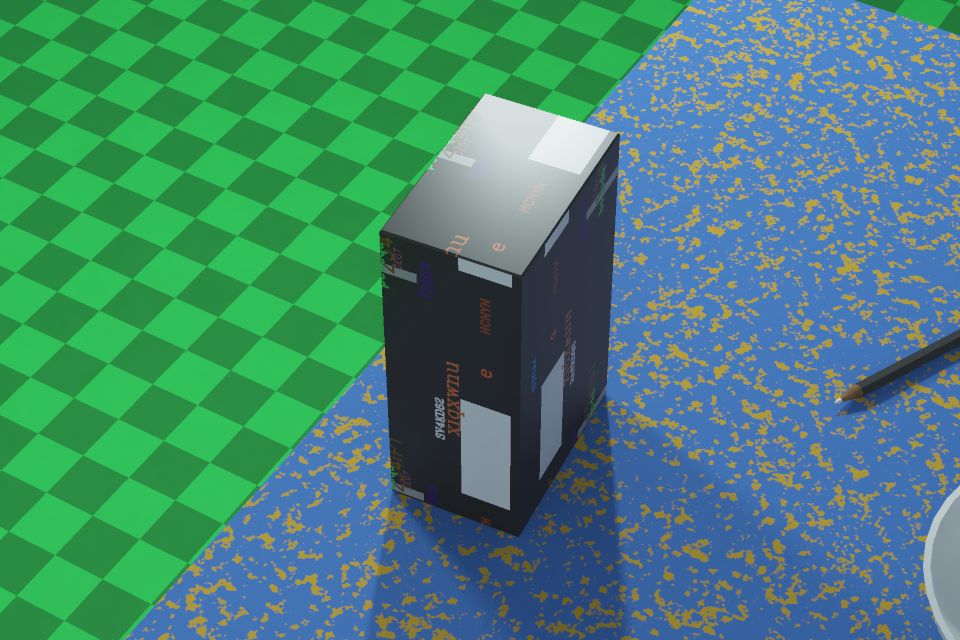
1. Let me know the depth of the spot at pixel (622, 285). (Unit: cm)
Looking through the camera, the spot at pixel (622, 285) is about 108.0 cm away.
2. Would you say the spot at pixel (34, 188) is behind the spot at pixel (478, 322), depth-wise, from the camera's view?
yes
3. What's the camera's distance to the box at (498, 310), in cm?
The distance from the camera to the box at (498, 310) is 87.3 cm.
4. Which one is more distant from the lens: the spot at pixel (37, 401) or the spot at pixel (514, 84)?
Depth comparison of the spot at pixel (37, 401) and the spot at pixel (514, 84): the farther is the spot at pixel (514, 84).
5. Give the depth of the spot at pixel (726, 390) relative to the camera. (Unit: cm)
The spot at pixel (726, 390) lies at roughly 102.9 cm from the camera.
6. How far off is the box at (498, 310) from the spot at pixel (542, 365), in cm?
From the spot at pixel (542, 365) to the box at (498, 310) it is 5.3 cm.
